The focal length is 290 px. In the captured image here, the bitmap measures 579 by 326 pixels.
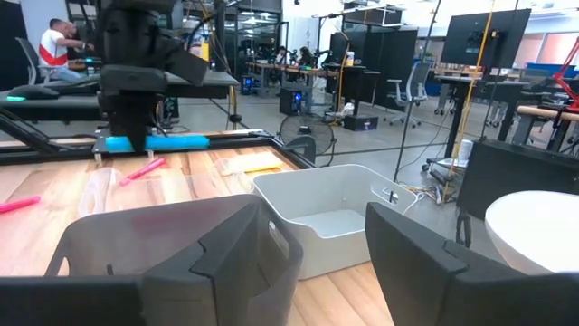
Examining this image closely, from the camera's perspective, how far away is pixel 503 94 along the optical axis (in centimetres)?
260.9

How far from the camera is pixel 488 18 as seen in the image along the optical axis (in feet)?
7.783

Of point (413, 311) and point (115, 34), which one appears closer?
point (413, 311)

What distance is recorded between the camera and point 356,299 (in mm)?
320

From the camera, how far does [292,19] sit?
16.345ft

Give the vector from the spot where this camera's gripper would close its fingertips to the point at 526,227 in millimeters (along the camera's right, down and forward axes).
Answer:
(134, 19, 65)

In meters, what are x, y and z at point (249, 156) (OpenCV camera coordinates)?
(-0.094, -0.023, 0.743)

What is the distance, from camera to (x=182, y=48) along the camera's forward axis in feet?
1.189

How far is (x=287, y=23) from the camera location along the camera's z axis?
16.336 ft

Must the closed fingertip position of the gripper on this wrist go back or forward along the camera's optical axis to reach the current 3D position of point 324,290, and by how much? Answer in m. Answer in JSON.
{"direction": "forward", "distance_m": 0.221}

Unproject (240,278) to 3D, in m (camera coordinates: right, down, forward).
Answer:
(-0.012, 0.030, 0.077)

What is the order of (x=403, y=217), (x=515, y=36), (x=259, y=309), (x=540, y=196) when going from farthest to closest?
(x=515, y=36) > (x=259, y=309) > (x=540, y=196) > (x=403, y=217)

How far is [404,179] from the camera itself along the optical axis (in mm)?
3037

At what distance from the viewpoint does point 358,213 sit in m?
0.492

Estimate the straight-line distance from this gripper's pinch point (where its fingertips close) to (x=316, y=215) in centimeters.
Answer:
38.0

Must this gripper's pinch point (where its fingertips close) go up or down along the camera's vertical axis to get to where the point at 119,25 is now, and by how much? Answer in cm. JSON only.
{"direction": "up", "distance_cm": 16.9}

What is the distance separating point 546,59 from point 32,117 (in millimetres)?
5837

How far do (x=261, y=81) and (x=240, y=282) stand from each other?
5693 millimetres

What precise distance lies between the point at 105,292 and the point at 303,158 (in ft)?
2.259

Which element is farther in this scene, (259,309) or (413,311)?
(259,309)

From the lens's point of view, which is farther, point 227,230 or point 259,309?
point 259,309

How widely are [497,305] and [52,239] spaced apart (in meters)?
0.489

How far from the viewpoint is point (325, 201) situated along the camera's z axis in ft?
1.595

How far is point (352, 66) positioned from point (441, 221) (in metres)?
3.147

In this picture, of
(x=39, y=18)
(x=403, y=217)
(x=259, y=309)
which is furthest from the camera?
(x=39, y=18)

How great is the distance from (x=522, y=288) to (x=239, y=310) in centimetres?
6.2

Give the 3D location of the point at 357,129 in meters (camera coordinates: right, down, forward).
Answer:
(1.193, -0.589, 4.892)
